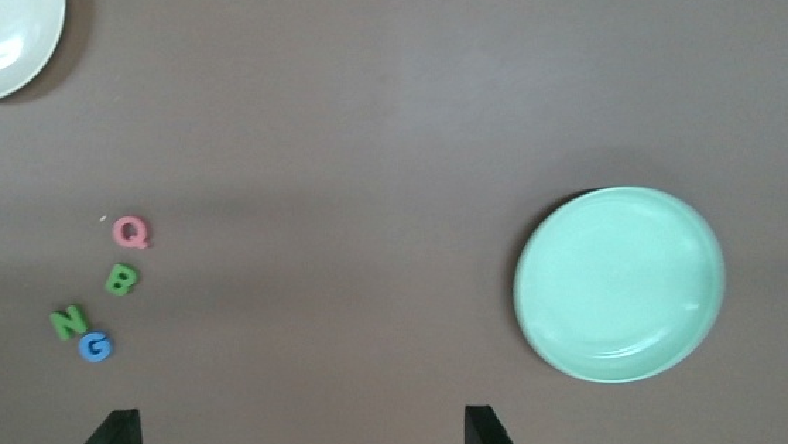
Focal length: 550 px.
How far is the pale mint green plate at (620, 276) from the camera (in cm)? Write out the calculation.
Real size ~ 20.3 cm
Edges: (514, 284), (723, 284)
Size in the image = 723 - 514 = 209 px
Distance = focal length * real size / size in the image = 550 * 20.3 / 209 = 53.4 cm
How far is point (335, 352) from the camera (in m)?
0.574
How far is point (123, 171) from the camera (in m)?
0.551
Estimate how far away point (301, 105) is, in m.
0.538
